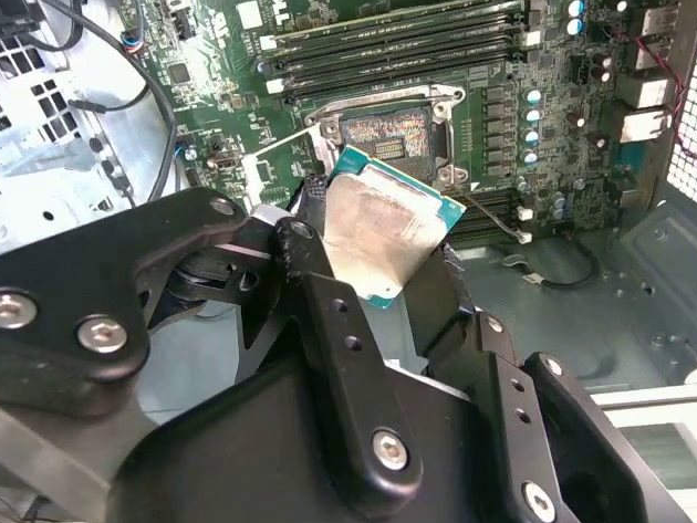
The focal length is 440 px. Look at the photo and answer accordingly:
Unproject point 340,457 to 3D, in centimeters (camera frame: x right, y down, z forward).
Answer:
(-0.1, 2.7, 6.0)

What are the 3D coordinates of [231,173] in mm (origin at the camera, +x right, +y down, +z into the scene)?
(-82, -62, 308)

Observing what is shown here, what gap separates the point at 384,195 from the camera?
0.138m

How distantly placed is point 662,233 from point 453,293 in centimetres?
19.4

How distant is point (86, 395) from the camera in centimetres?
5.6

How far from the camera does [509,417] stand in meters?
0.081

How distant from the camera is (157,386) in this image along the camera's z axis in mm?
285

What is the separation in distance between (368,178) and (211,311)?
0.798 ft

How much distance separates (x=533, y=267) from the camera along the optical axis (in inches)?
12.39

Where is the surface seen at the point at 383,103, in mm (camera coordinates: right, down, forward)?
(22, -100, 277)

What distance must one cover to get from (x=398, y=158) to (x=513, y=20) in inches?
4.06

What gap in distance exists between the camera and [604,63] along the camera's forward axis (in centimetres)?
25.2

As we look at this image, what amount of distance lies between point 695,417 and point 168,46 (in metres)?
0.358

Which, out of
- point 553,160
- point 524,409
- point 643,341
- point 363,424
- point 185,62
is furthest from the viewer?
point 553,160

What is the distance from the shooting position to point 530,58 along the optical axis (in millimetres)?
244

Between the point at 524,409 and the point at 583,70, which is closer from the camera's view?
the point at 524,409

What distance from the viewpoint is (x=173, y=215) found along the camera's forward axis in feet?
0.299

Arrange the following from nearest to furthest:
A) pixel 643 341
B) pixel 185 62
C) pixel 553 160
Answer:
pixel 643 341, pixel 185 62, pixel 553 160

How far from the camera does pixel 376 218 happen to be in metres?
0.142

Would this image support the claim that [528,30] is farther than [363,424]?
Yes

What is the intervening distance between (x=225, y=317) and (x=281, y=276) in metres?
0.248

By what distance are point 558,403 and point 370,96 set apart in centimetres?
22.3
